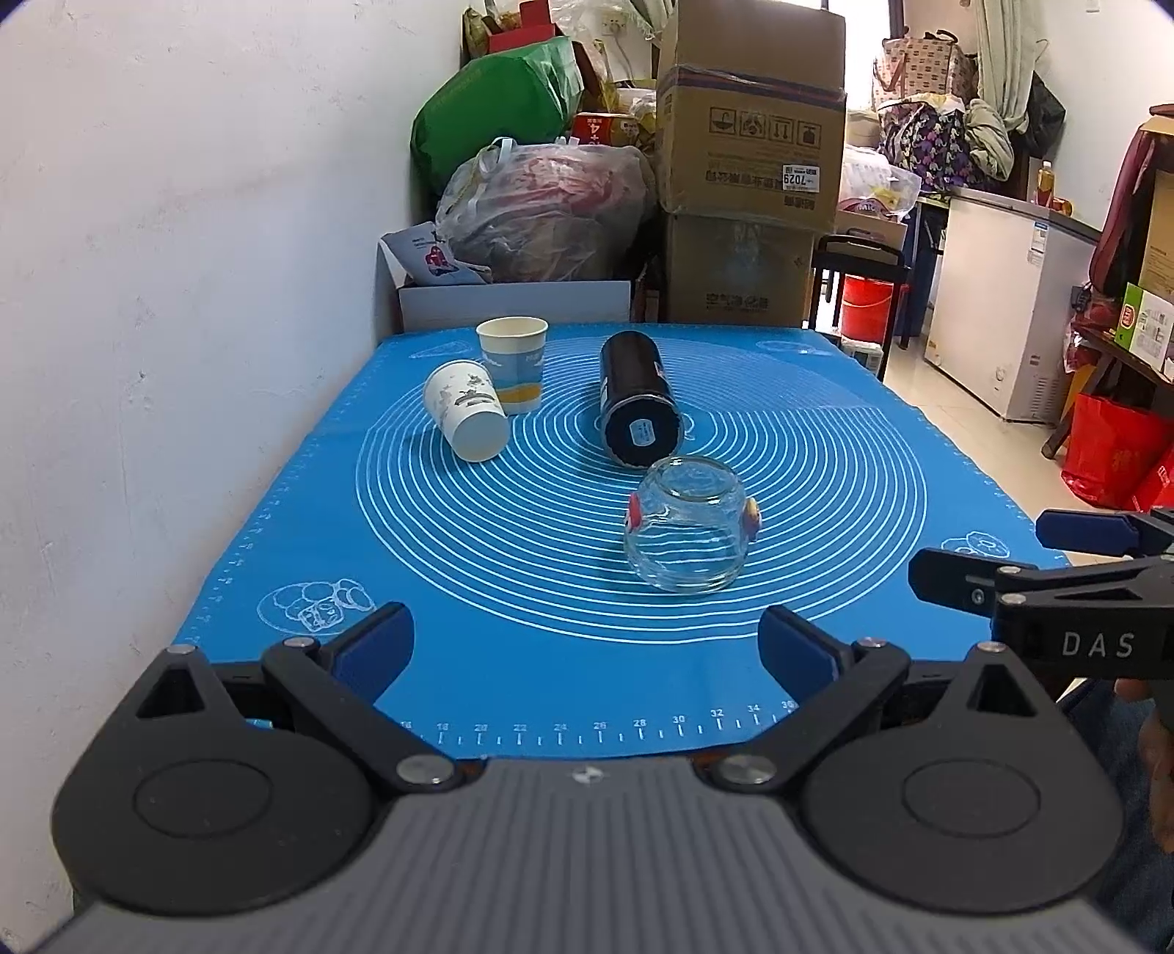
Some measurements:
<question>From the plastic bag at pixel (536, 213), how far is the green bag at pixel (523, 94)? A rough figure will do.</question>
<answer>~23 cm</answer>
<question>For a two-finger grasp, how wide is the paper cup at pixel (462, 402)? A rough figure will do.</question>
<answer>Maybe 6 cm.</answer>
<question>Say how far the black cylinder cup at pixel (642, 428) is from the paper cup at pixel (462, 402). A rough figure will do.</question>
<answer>Best guess: 15 cm.</answer>
